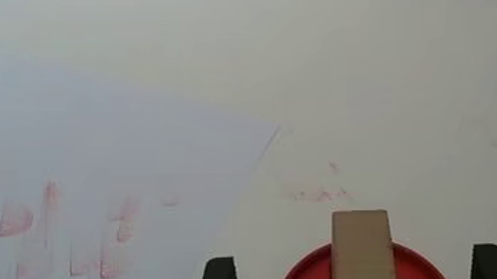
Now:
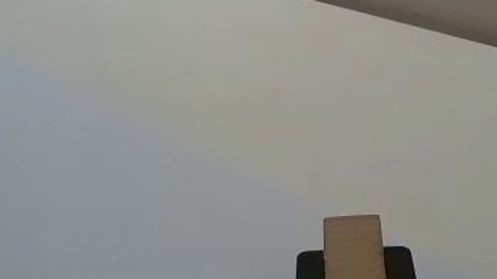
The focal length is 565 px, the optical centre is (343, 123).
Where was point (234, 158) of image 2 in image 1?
[33, 55]
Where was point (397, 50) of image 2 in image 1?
out of view
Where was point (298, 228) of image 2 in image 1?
[85, 94]
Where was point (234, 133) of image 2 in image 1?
[33, 40]
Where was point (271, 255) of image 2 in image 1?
[63, 113]
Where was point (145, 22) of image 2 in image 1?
out of view
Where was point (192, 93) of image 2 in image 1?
out of view
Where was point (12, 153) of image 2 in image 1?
out of view
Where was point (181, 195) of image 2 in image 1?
out of view
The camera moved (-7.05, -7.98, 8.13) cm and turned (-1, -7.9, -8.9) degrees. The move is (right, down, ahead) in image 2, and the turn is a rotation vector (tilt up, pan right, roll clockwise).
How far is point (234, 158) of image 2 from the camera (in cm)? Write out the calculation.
Match in image 1: (33, 55)
Lens distortion: small
Corrected for the turn = (33, 55) rotated by (1, 7.9, 8.9) degrees = (141, 11)
Disparity in y = 11 - 158 = -147 px
Pixels from centre = 11 - 123 = -112 px
Depth = (focal length * move down - pixels from centre * move ahead) / disparity = (565 * (-7.98) - (-112) * 8.13) / (-147) = (-4508.7 - (-910.56)) / (-147) = -3598.14 / (-147) = 24.5 cm
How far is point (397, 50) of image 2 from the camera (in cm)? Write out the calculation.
Match in image 1: out of view, so can't triangulate
Depth ~ 30.0 cm
